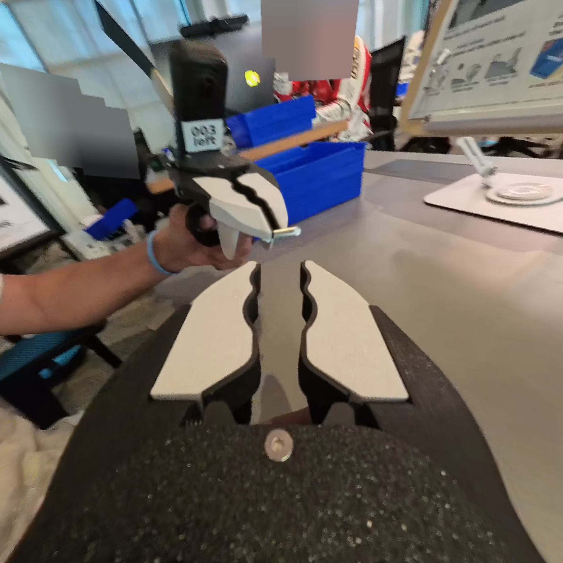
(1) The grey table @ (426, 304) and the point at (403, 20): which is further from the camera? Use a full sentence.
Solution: Depth comparison of the grey table @ (426, 304) and the point at (403, 20): the farther is the point at (403, 20).
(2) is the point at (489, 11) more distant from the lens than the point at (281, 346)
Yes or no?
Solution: yes
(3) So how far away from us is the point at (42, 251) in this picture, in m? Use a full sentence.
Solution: Seen from the camera, the point at (42, 251) lies at a depth of 3.393 metres.
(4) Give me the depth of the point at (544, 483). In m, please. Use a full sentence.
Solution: Measured from the camera, the point at (544, 483) is 0.129 metres away.
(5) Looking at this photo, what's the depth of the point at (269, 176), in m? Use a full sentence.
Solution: The camera sees the point at (269, 176) at a depth of 0.228 metres.
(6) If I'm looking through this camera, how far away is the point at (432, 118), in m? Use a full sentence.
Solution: The range from the camera to the point at (432, 118) is 0.326 metres.
